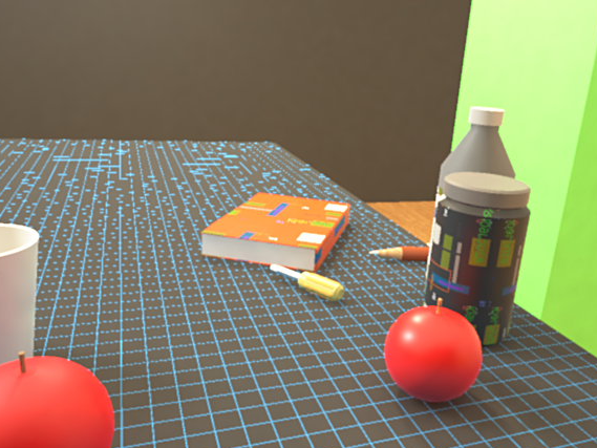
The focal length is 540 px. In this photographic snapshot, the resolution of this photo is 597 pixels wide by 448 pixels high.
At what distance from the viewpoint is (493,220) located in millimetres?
396

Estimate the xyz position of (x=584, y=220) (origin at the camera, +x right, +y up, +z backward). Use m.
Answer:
(0.776, 0.009, -1.419)

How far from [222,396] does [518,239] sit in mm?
246

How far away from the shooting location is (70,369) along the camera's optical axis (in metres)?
0.271

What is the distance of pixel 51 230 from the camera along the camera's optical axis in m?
0.657

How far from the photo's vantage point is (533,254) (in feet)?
4.912

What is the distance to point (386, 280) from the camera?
55.9 centimetres

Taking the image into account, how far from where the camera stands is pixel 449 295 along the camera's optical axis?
0.425 metres

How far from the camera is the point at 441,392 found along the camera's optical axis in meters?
0.340

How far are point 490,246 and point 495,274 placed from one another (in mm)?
24

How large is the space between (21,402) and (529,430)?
0.290 m

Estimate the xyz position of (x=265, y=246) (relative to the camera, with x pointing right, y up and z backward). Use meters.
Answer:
(-0.034, -0.024, -0.581)

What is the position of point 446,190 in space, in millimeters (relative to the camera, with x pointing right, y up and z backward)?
(117, 27, -422)

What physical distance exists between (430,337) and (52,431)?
0.215m

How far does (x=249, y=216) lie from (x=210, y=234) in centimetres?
7.9

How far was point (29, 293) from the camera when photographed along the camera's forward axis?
37.1 cm

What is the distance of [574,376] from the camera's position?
15.74 inches
